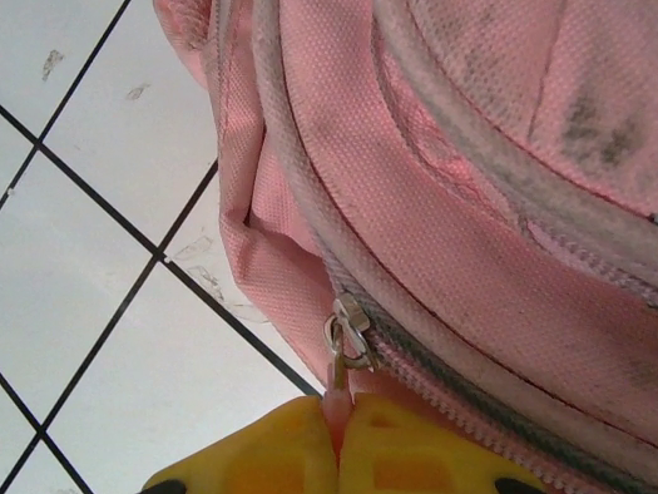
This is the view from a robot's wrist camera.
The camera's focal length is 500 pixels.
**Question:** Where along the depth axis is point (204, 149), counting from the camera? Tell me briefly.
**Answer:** It's 0.214m away.

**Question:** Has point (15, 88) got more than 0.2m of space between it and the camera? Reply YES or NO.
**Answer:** YES

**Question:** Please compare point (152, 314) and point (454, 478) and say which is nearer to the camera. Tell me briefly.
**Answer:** The nearer one is point (454, 478).

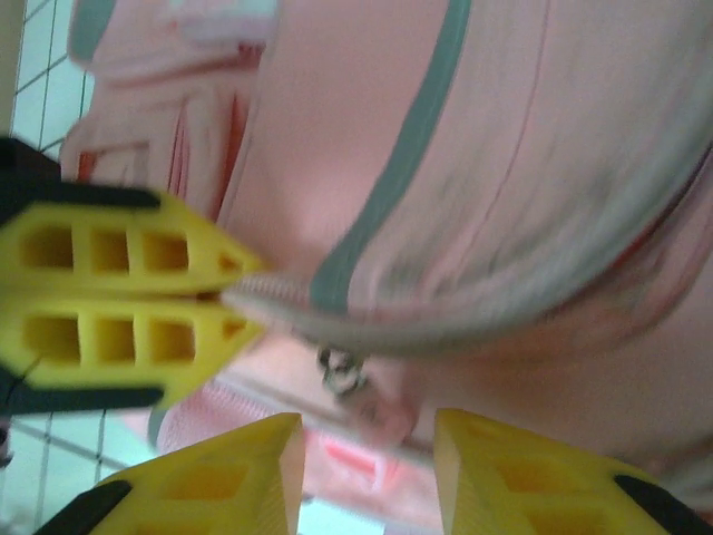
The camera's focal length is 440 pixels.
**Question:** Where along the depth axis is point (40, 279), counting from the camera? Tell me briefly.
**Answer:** It's 0.092m away.

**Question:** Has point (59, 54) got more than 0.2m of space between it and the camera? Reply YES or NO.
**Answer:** YES

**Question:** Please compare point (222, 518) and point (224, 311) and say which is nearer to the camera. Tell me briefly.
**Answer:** The nearer one is point (222, 518).

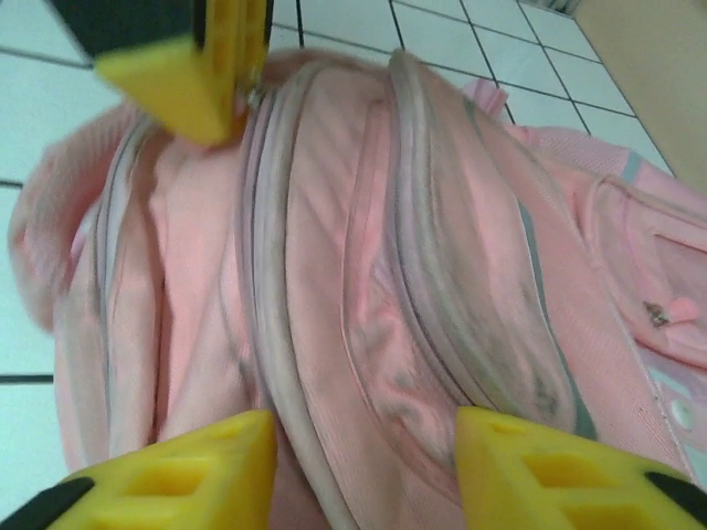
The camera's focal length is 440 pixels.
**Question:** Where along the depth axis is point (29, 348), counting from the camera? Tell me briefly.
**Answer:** It's 0.182m away.

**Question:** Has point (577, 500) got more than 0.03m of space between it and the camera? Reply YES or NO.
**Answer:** YES

